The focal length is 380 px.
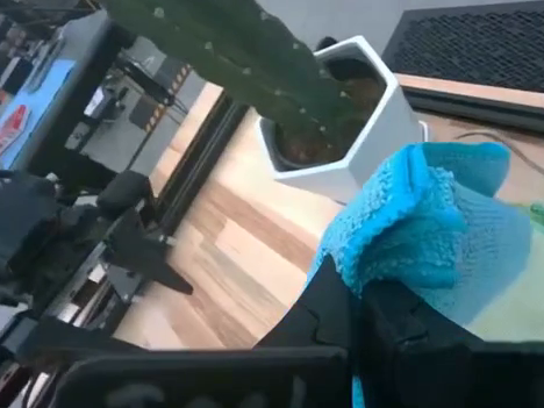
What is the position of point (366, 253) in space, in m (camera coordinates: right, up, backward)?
(0.022, -0.012, -0.086)

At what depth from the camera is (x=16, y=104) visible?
3.280 ft

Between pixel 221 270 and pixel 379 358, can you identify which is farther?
pixel 221 270

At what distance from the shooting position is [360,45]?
31.4 centimetres

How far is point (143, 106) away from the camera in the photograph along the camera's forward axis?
2.594 meters

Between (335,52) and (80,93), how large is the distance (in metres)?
0.709

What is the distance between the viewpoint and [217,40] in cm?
23.6

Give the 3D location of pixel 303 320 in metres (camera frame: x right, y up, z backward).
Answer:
(0.006, -0.021, -0.067)

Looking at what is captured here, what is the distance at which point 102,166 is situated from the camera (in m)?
0.930

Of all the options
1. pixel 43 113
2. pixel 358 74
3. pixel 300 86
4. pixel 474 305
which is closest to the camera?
pixel 474 305

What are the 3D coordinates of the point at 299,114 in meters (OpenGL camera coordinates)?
(0.022, 0.070, -0.294)

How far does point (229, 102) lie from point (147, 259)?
39.0cm

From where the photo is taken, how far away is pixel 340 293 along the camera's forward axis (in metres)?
0.079

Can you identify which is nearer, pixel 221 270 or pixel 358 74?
pixel 358 74

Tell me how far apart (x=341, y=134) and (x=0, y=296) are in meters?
0.266

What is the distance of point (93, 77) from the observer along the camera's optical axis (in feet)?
2.864

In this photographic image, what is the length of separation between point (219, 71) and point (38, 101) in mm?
814

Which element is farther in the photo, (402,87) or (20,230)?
(402,87)

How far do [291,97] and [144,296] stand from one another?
17.59 inches

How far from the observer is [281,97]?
0.278 metres

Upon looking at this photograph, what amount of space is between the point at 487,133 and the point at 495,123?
12mm

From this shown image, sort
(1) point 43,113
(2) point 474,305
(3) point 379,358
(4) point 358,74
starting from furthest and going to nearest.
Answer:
(1) point 43,113 → (4) point 358,74 → (2) point 474,305 → (3) point 379,358

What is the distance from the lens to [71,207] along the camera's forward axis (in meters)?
0.297
